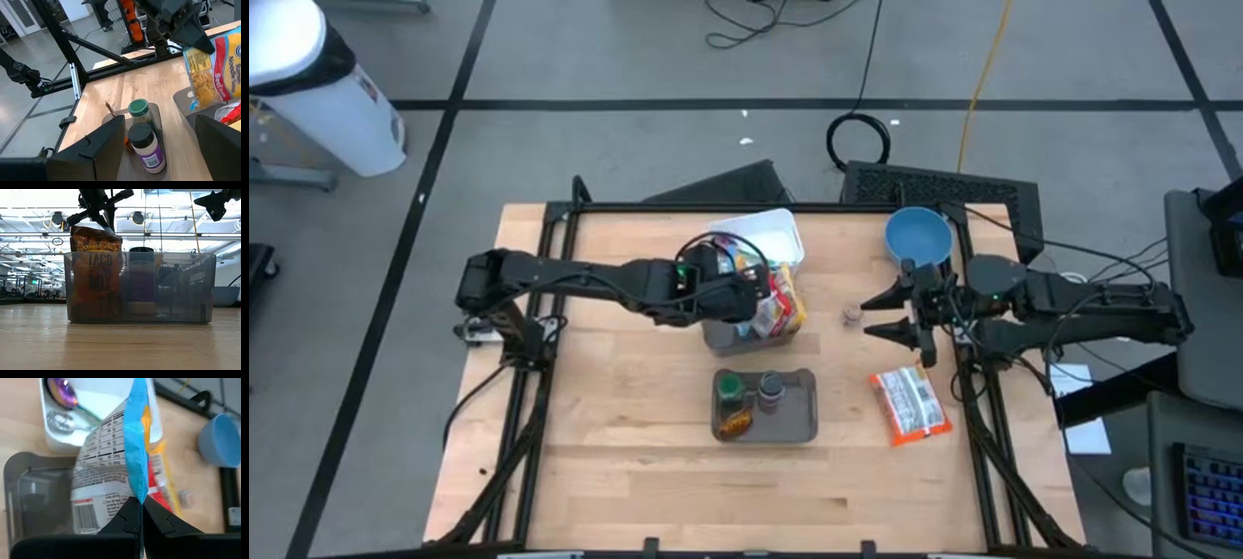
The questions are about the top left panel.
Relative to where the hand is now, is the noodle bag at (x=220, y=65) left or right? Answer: right
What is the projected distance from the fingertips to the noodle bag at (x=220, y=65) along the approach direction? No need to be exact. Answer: 20 cm
